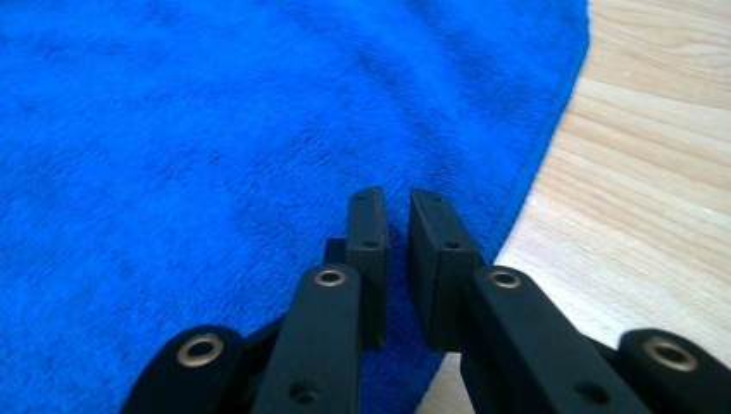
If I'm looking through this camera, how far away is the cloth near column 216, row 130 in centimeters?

15.5 centimeters

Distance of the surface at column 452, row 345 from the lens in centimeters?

8.1 centimeters

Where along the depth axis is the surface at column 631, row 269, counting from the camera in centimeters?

11.6 centimeters

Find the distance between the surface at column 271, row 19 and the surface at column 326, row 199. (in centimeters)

10.7 centimeters

